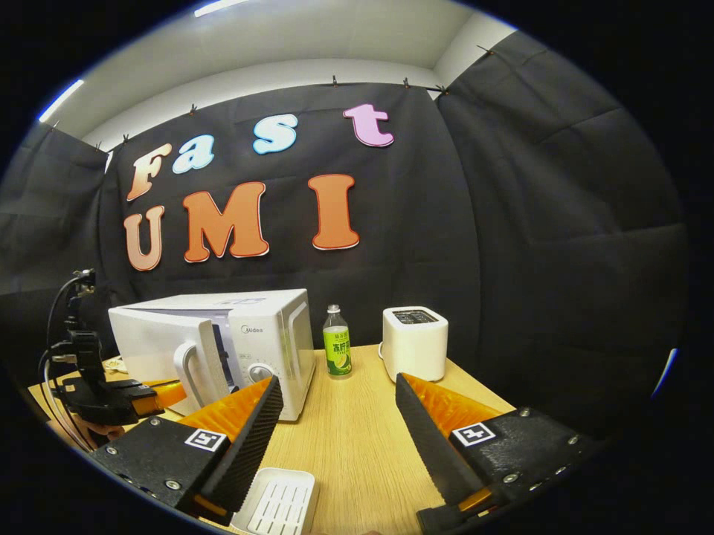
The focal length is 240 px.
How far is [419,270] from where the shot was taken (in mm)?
788

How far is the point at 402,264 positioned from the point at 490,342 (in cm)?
47.7

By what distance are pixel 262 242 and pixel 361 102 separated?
80.3 centimetres

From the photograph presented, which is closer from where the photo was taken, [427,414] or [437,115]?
[427,414]

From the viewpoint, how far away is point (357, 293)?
0.78 meters

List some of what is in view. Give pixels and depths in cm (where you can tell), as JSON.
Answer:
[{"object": "handle", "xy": [190, 368]}, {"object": "empty white tray", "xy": [280, 505]}, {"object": "white microwave", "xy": [276, 334], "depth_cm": 30.9}, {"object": "green-labelled bottle", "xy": [337, 351], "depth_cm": 51.1}, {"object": "door", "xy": [153, 349], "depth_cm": 22.3}, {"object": "white toaster", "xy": [415, 342], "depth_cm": 42.4}]

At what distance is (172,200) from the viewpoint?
697 mm

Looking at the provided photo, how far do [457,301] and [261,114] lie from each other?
3.819 ft

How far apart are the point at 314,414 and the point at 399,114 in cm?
118.2

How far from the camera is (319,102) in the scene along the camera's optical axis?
0.78 metres

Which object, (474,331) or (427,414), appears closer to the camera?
(427,414)

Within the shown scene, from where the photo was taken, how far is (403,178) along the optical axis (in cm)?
78.9

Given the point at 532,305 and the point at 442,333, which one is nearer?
the point at 442,333

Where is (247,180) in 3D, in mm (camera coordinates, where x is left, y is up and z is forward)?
(388, 364, 735)

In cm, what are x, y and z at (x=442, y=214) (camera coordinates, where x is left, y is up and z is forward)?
(-30.8, 21.5, 79.2)

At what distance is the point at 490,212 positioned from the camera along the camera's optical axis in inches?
29.21

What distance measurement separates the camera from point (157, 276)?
2.307ft

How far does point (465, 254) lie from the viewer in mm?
789
